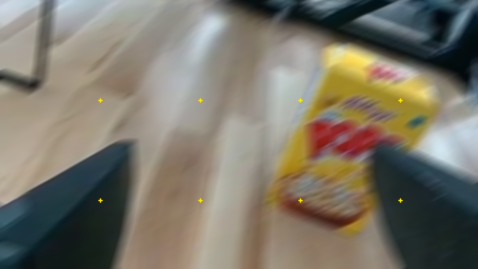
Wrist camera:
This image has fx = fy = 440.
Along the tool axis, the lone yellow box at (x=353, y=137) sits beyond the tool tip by 172mm.
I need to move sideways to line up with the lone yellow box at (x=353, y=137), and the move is 81mm right.
